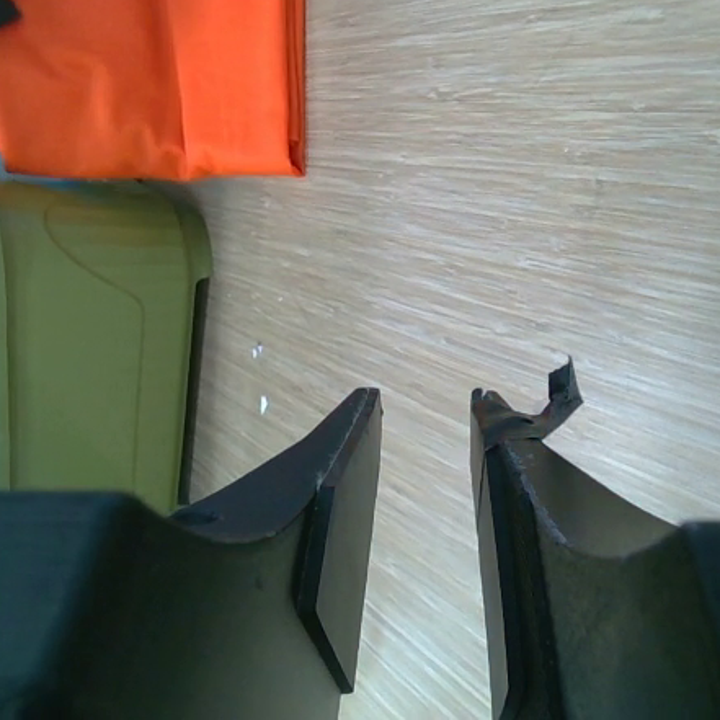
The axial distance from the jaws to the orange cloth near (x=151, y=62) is 35.0cm.
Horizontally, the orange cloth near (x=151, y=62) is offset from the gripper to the left.
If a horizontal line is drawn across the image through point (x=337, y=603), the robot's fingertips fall above it.
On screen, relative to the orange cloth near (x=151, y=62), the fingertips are lower.
